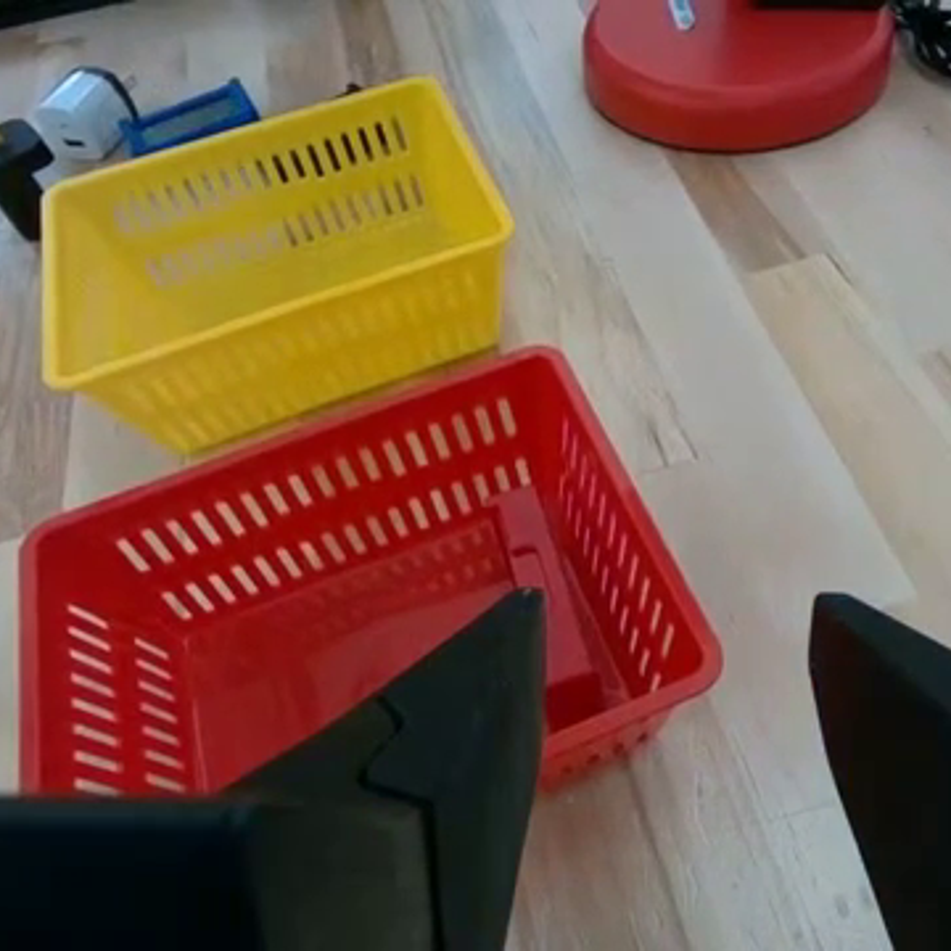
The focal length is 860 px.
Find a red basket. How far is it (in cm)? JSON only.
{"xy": [363, 595], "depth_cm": 26.9}
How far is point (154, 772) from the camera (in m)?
0.224
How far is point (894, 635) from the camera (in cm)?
9.1
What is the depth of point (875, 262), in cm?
33.9
